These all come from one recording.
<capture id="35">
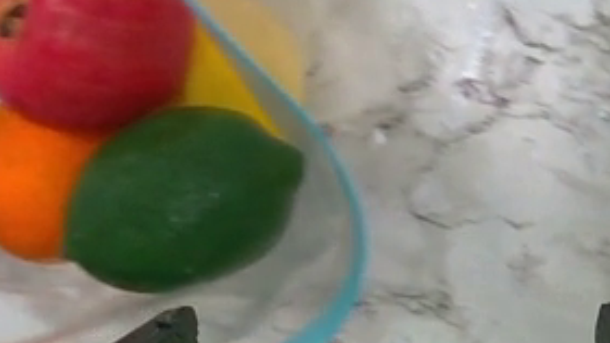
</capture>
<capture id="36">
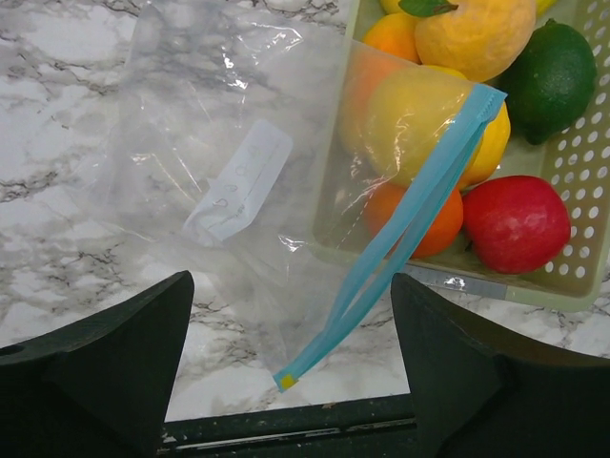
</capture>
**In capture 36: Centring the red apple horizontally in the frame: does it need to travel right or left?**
left

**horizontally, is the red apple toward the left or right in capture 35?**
left

